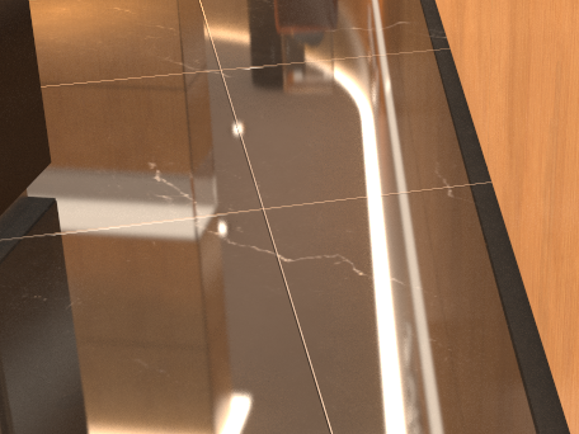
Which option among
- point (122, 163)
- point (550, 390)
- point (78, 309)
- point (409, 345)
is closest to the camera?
point (550, 390)

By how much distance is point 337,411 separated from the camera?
2055mm

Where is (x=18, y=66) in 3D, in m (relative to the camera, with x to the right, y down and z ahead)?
(-0.64, -0.36, 2.70)

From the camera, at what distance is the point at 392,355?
220 centimetres

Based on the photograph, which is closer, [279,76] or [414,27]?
[279,76]

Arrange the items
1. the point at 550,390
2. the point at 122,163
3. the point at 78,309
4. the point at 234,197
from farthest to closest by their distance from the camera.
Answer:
the point at 122,163 → the point at 234,197 → the point at 78,309 → the point at 550,390

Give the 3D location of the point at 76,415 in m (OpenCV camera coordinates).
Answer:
(-0.38, 0.35, 2.09)

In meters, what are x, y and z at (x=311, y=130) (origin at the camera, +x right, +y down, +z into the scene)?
(0.06, -0.25, 3.18)

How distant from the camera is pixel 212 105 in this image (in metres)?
3.37

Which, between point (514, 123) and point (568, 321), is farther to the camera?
point (514, 123)

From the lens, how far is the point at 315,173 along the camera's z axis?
2.93m

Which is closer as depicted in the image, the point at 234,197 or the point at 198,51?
the point at 234,197

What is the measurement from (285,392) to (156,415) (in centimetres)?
23

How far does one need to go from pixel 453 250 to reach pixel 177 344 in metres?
0.67

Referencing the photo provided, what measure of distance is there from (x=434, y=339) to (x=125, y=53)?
6.42ft

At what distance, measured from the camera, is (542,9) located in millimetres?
1867

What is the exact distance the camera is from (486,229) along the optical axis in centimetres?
262

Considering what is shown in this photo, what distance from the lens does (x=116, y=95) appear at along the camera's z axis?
347 centimetres

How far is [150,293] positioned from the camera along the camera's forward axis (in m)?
2.44

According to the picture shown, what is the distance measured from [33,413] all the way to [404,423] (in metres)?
0.67

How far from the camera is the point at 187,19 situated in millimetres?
4127

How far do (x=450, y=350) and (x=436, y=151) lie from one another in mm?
924

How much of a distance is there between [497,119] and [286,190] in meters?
0.62
